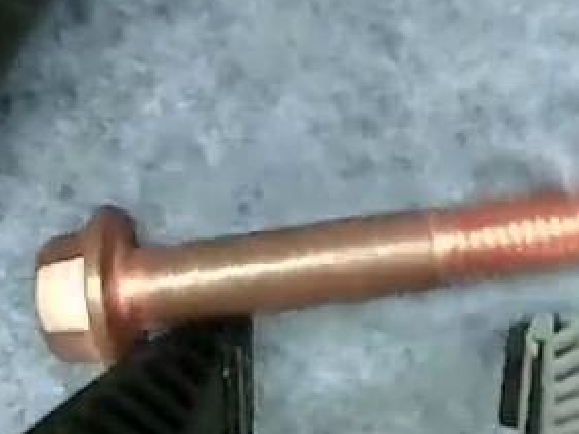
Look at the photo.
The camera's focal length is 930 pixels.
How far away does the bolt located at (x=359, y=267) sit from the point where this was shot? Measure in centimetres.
12.3 cm

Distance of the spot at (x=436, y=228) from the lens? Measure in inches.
4.8 in

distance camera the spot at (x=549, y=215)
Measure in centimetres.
12.0 cm

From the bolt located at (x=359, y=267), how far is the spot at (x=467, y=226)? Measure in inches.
0.6 in

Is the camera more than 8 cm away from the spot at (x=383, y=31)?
yes

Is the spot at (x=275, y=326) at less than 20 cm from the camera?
yes

